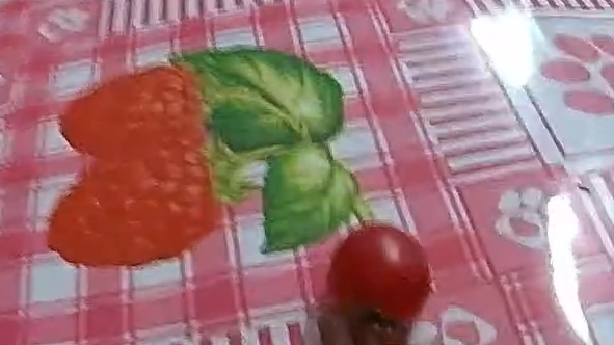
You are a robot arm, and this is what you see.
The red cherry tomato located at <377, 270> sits 12 centimeters from the camera.
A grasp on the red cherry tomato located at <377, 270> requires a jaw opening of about 2 centimeters.
